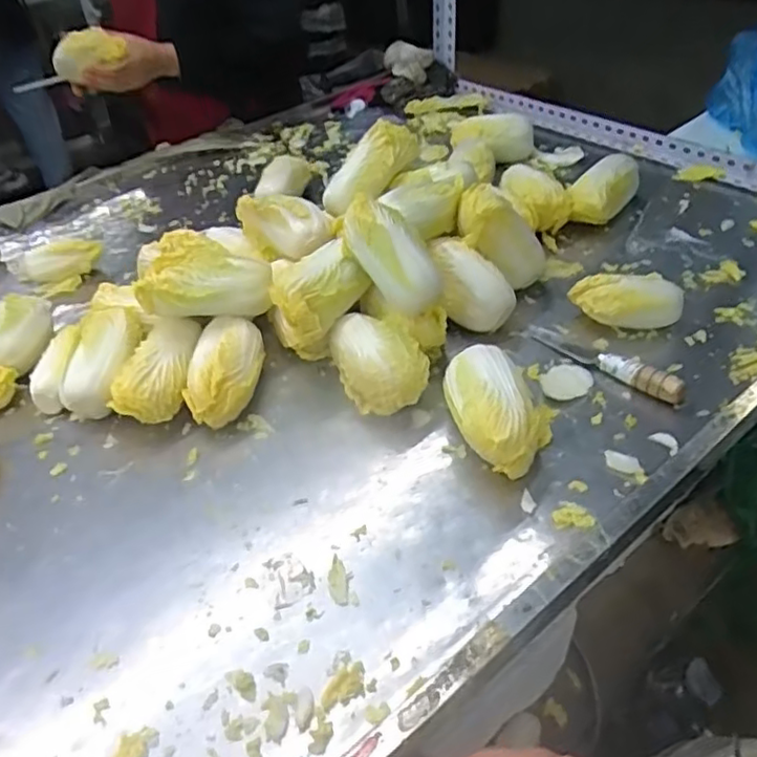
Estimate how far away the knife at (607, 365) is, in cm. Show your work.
Opposite edges: (535, 329), (684, 398)
Physical size across the view ~ 17.9 cm
Size in pixels = sqrt((684 - 535)**2 + (398 - 329)**2) = 164 px
Focal length ~ 660 px
Distance from the camera = focal length * physical size / size in pixels = 660 * 17.9 / 164 = 72.0 cm
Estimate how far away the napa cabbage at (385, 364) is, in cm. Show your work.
Opposite edges: (379, 319), (379, 415)
Physical size across the view ~ 10.4 cm
Size in pixels = 415 - 319 = 96 px
Distance from the camera = focal length * physical size / size in pixels = 660 * 10.4 / 96 = 71.5 cm
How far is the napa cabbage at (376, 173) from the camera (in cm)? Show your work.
Opposite edges: (408, 127), (328, 212)
Physical size across the view ~ 15.4 cm
Size in pixels = sqrt((408 - 328)**2 + (212 - 127)**2) = 117 px
Distance from the camera = focal length * physical size / size in pixels = 660 * 15.4 / 117 = 86.9 cm
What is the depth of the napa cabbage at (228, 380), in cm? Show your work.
Opposite edges: (242, 317), (205, 425)
Physical size across the view ~ 12.6 cm
Size in pixels = sqrt((242 - 205)**2 + (425 - 317)**2) = 114 px
Distance from the camera = focal length * physical size / size in pixels = 660 * 12.6 / 114 = 72.9 cm
